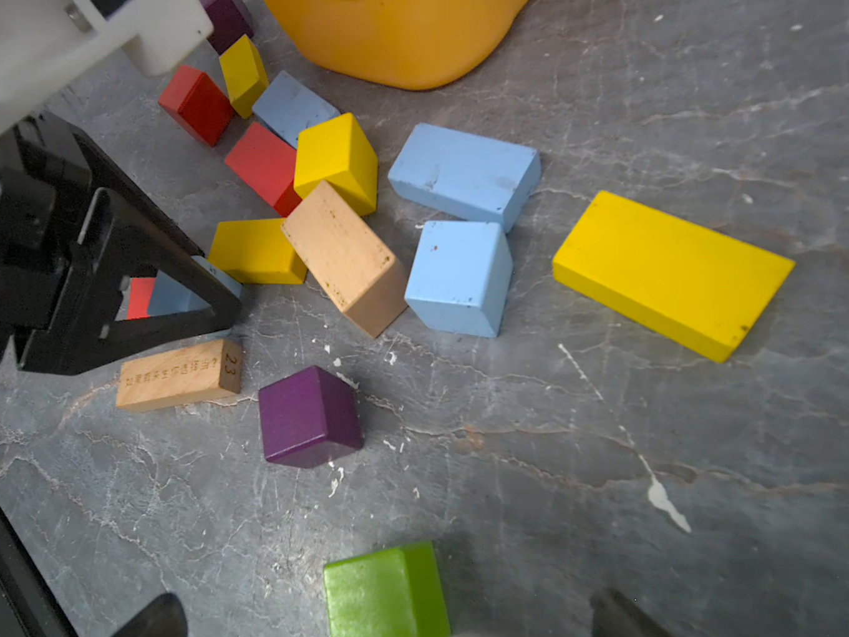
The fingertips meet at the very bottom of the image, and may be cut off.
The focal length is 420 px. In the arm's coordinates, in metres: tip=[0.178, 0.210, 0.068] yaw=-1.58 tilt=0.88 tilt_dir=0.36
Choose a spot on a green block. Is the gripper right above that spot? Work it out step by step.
Green block: pixel (383, 607)
Spot straight below the gripper: (459, 583)
Offset right in the picture ≈ -0.016 m
Offset up in the picture ≈ -0.004 m
Picture right, in the arm's axes = (cos(yaw), sin(yaw)) = (cos(-1.58), sin(-1.58)) = (-0.009, -1.000)
Picture up, in the arm's axes = (-sin(yaw), cos(yaw)) = (1.000, -0.009)
Move = offset right · picture right + offset up · picture up = -0.016 · (-0.009, -1.000) + (-0.004) · (1.000, -0.009) = (-0.004, 0.016) m
Target = tip + move = (0.178, 0.210) + (-0.004, 0.016) = (0.174, 0.226) m
Length of the move = √((-0.004)² + 0.016²) = 0.016 m
Lined up (within 0.02 m)? 0.016 < 0.02, so yes
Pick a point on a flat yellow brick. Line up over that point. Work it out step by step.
Flat yellow brick: pixel (669, 272)
Spot straight below the gripper: (459, 583)
Offset right in the picture ≈ 0.077 m
Offset up in the picture ≈ 0.089 m
Picture right, in the arm's axes = (cos(yaw), sin(yaw)) = (cos(-1.58), sin(-1.58)) = (-0.009, -1.000)
Picture up, in the arm's axes = (-sin(yaw), cos(yaw)) = (1.000, -0.009)
Move = offset right · picture right + offset up · picture up = 0.077 · (-0.009, -1.000) + 0.089 · (1.000, -0.009) = (0.088, -0.078) m
Target = tip + move = (0.178, 0.210) + (0.088, -0.078) = (0.266, 0.132) m
Length of the move = √(0.088² + (-0.078)²) = 0.118 m
Lined up to begin with (within 0.02 m)? 0.118 ≥ 0.02, so no
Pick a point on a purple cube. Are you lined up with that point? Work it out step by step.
Purple cube: pixel (310, 418)
Spot straight below the gripper: (459, 583)
Offset right in the picture ≈ -0.045 m
Offset up in the picture ≈ 0.054 m
Picture right, in the arm's axes = (cos(yaw), sin(yaw)) = (cos(-1.58), sin(-1.58)) = (-0.009, -1.000)
Picture up, in the arm's axes = (-sin(yaw), cos(yaw)) = (1.000, -0.009)
Move = offset right · picture right + offset up · picture up = -0.045 · (-0.009, -1.000) + 0.054 · (1.000, -0.009) = (0.054, 0.045) m
Target = tip + move = (0.178, 0.210) + (0.054, 0.045) = (0.232, 0.255) m
Length of the move = √(0.054² + 0.045²) = 0.070 m
Lined up (within 0.02 m)? 0.070 ≥ 0.02, so no
